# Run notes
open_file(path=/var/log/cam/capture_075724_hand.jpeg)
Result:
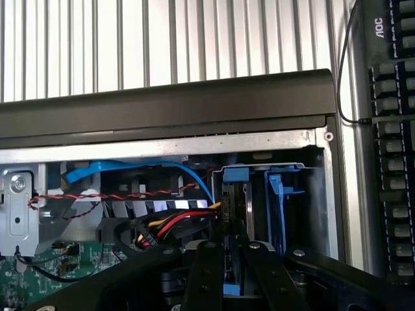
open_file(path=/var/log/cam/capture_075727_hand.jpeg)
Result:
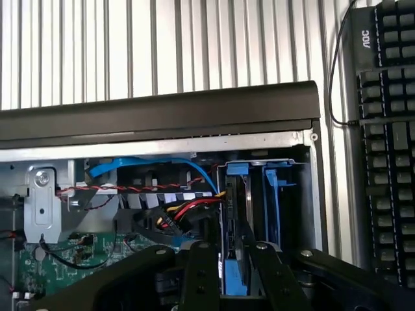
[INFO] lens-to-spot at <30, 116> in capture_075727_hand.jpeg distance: 21.9 centimetres
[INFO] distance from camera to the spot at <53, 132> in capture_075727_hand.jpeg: 21.3 centimetres
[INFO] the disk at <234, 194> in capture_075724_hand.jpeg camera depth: 17.0 centimetres
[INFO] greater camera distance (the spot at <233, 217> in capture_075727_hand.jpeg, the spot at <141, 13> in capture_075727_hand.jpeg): the spot at <141, 13> in capture_075727_hand.jpeg
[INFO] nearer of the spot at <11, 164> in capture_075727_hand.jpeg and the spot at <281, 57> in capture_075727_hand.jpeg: the spot at <11, 164> in capture_075727_hand.jpeg
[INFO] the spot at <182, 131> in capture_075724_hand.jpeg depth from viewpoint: 16.0 centimetres
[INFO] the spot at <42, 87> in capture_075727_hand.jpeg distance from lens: 42.7 centimetres
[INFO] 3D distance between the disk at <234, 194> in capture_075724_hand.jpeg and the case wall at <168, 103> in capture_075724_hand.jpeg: 7.3 centimetres
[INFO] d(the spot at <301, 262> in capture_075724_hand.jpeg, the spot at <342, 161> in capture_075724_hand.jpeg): 24.3 centimetres
